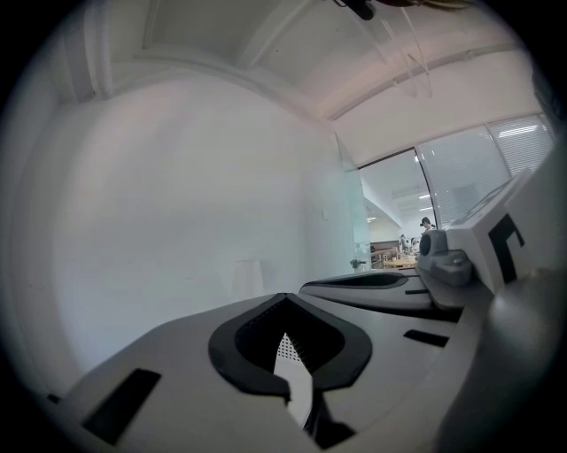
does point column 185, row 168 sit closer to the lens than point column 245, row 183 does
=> Yes.
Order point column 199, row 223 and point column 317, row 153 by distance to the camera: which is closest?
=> It's point column 199, row 223.
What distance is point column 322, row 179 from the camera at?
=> About 1276mm.
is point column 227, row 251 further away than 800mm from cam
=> No.
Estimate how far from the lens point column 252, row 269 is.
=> Its depth is about 582mm.
